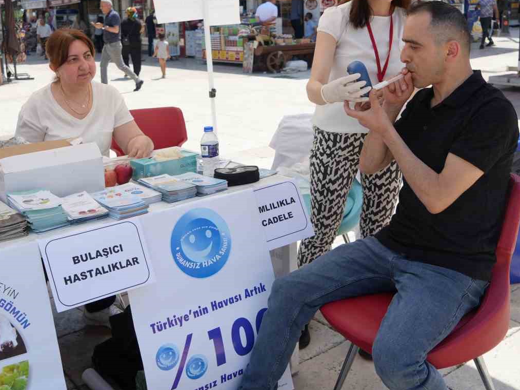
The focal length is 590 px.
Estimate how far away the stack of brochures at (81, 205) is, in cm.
206.6
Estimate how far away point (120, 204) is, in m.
2.104
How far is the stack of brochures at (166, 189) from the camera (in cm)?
226.4
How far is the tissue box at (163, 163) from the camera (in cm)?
255.9
